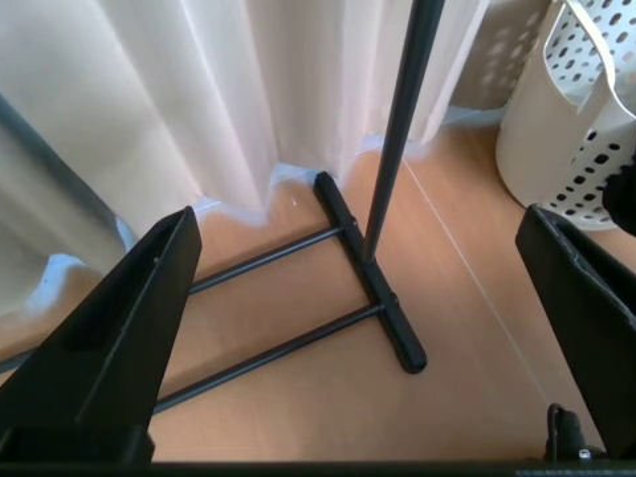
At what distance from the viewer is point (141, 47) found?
0.50 metres

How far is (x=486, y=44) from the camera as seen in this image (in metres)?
0.77

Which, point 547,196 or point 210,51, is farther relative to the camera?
point 547,196

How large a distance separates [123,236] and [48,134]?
0.974ft

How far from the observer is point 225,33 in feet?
1.71

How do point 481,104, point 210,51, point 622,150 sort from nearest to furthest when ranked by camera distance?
point 210,51 < point 622,150 < point 481,104

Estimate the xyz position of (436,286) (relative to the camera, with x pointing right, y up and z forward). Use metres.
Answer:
(0.218, -0.089, 0.792)

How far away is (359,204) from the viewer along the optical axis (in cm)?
87.2

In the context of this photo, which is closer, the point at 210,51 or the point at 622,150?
the point at 210,51

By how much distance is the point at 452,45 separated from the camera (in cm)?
66.6

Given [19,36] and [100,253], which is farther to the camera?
[100,253]

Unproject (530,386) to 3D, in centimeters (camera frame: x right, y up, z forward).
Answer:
(35.7, -24.9, 71.2)

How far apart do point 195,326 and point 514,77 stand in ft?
2.54

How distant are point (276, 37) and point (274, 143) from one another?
0.792 feet

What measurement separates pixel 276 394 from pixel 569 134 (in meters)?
0.61

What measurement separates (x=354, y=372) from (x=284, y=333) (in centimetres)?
13.9

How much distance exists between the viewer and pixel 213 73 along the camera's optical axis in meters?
0.52

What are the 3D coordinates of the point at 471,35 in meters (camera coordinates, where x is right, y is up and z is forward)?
(0.235, 0.313, 0.655)

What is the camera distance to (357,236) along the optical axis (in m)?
0.81

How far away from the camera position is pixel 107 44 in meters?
0.49

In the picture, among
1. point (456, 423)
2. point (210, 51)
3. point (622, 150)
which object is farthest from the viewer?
point (456, 423)

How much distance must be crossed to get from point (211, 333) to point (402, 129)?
0.51m

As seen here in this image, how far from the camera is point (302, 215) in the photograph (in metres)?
0.86
